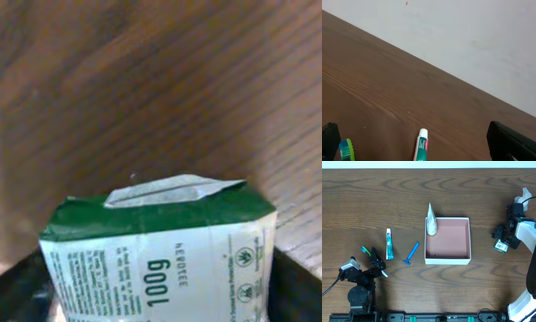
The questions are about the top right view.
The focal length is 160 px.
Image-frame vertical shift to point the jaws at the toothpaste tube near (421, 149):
Down
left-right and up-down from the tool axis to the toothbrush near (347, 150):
0.091 meters left, then 0.127 meters down
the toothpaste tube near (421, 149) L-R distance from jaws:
0.020 meters right
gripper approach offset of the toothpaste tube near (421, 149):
0.113 meters
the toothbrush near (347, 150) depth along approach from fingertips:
0.084 meters
